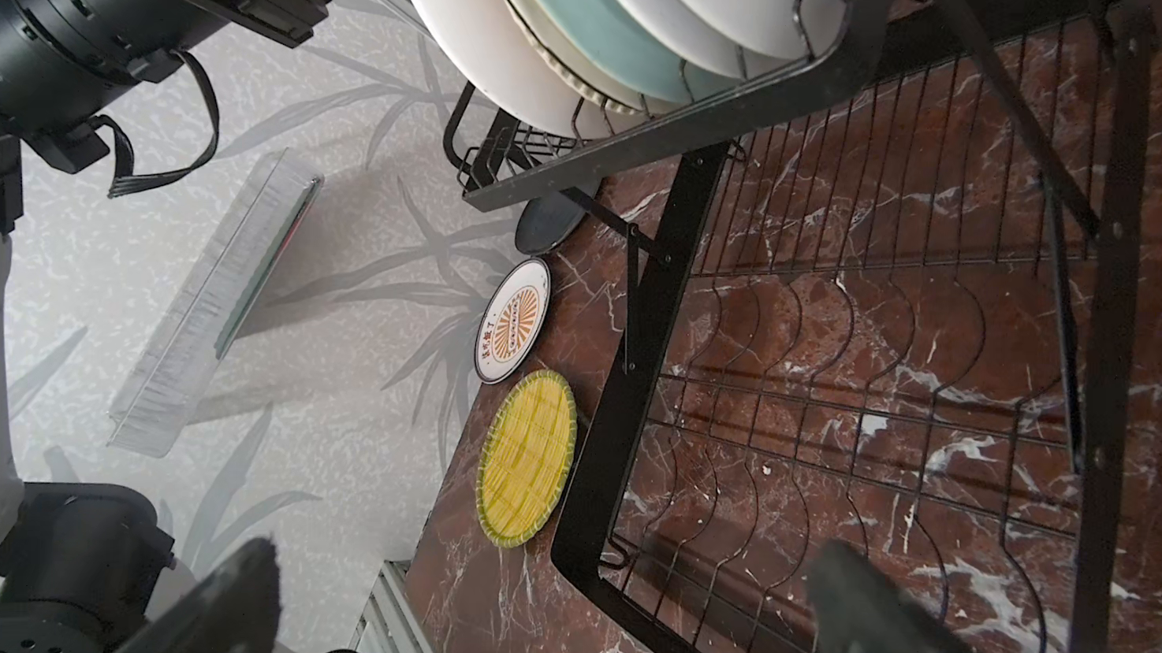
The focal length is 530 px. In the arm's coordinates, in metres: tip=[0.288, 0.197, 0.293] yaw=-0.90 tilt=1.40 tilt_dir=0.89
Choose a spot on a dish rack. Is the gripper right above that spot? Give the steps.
Dish rack: pixel (906, 194)
Spot straight below the gripper: below the image
Offset right in the image ≈ 0.065 m
Offset up in the image ≈ 0.277 m
Image right, in the arm's axes = (cos(yaw), sin(yaw)) = (cos(-0.90), sin(-0.90)) = (0.622, -0.783)
Image up, in the arm's axes = (-sin(yaw), cos(yaw)) = (0.783, 0.622)
Move = offset right × image right + offset up × image up = 0.065 × (0.622, -0.783) + 0.277 × (0.783, 0.622) = (0.257, 0.121) m
Target = tip + move = (0.288, 0.197) + (0.257, 0.121) = (0.545, 0.318) m
Length of the move = √(0.257² + 0.121²) = 0.284 m
Lined up (within 0.02 m)? 0.284 ≥ 0.02, so no
